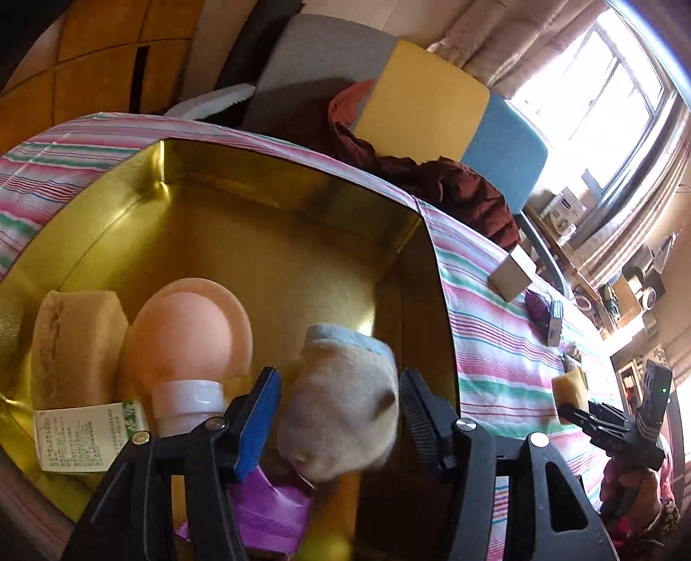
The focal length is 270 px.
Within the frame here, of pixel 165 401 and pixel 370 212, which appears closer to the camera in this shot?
pixel 165 401

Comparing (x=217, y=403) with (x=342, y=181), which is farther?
(x=342, y=181)

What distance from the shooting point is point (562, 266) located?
0.82 metres

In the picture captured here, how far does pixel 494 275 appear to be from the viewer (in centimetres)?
33.4

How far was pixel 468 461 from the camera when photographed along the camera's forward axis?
5.5cm

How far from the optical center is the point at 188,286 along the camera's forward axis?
0.13 metres

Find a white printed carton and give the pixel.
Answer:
(86, 434)

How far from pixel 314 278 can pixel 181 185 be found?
0.576 ft

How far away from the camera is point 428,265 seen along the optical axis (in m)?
0.20

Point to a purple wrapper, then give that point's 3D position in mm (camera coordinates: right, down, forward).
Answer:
[271,512], at (-26, 82, 76)

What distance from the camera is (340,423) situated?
102 millimetres

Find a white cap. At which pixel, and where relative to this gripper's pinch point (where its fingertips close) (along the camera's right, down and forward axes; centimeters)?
(188, 399), offset (-6.2, 0.6, -3.9)

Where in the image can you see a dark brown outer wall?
(167,61)

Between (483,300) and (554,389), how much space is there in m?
0.15

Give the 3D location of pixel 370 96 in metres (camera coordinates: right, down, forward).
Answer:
(0.102, -0.669, 0.669)

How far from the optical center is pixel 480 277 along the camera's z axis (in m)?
0.33

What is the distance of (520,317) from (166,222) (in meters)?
0.45

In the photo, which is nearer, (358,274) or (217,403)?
(217,403)

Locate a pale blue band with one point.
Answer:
(350,338)

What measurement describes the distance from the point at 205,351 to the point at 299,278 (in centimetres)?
11.0

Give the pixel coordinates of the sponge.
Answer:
(572, 389)

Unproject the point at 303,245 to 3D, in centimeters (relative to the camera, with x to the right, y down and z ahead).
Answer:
(-3.1, -5.0, 23.0)

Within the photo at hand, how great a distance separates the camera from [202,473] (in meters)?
0.05
